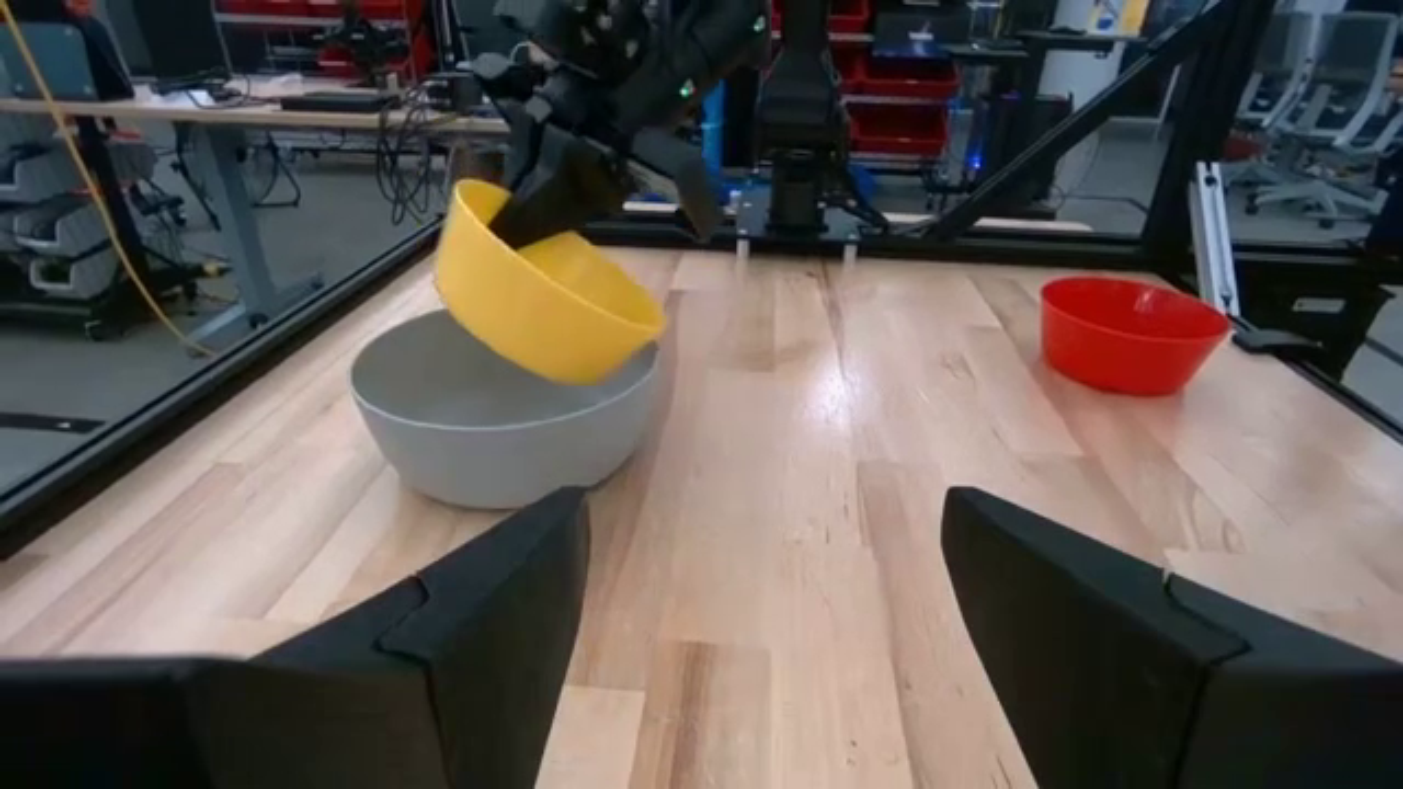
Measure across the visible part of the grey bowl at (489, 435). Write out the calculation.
Physical size ≈ 14.2 cm
Edge pixels: (355, 392), (640, 440)
Apparent size = √((640 - 355)² + (440 - 392)²) = 289 px
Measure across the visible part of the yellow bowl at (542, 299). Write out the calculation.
Physical size ≈ 10.1 cm
Edge pixels: (443, 237), (632, 351)
Apparent size = √((632 - 443)² + (351 - 237)²) = 221 px
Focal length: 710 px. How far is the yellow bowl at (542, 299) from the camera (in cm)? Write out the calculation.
Distance from the camera = focal length × physical size / apparent size = 710 × 10.1 / 221 = 32.4 cm
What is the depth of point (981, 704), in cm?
25.9
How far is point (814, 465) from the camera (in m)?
0.393
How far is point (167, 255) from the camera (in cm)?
267.7
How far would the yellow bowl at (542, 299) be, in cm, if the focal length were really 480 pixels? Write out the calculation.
Distance from the camera = focal length × physical size / apparent size = 480 × 10.1 / 221 = 21.9 cm
